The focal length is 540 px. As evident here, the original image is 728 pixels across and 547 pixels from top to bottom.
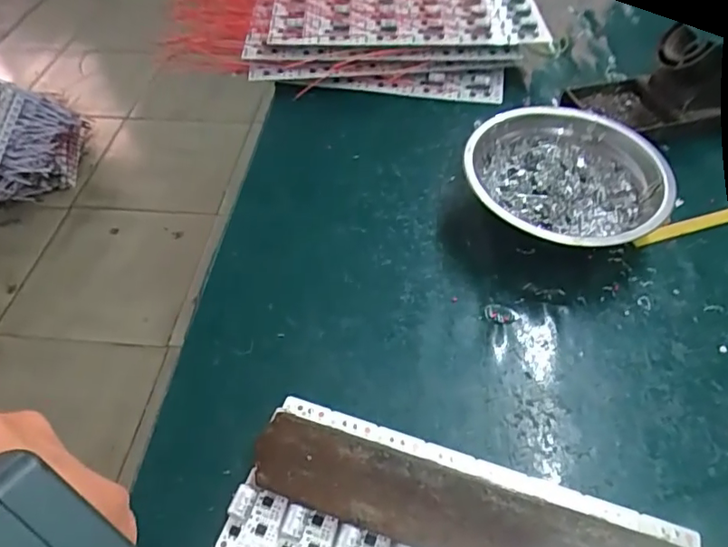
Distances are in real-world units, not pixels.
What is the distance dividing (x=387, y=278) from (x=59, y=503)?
0.735 ft

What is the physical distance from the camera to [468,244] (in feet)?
1.145

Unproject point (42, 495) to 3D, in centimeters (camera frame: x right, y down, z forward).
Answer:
(-8.0, 5.5, 13.4)

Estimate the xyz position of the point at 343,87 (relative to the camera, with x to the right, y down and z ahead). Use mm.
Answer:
(-17, -156, 455)

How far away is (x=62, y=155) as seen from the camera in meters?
1.515

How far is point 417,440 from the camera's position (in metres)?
0.269

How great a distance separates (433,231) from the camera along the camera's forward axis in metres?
0.356

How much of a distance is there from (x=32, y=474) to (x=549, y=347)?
0.249 metres

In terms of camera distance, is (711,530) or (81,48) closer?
(711,530)

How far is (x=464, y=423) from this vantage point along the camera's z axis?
277 millimetres

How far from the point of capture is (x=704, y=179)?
15.00 inches

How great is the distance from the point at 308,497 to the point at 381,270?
0.145m

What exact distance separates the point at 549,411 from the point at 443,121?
0.811ft

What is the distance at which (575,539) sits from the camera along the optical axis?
0.220 m

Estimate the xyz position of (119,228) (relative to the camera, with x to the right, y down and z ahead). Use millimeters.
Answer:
(-640, -118, 1419)

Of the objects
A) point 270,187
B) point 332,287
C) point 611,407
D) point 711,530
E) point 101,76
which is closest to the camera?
point 711,530

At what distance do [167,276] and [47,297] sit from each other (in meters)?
0.318

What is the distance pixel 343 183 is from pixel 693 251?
23.3cm

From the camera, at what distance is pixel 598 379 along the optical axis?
0.289 meters

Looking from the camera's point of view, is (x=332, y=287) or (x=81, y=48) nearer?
(x=332, y=287)

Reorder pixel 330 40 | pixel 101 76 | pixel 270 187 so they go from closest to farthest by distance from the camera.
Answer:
pixel 270 187 → pixel 330 40 → pixel 101 76

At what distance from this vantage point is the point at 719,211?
1.195 feet

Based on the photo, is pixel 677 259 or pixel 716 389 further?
pixel 677 259
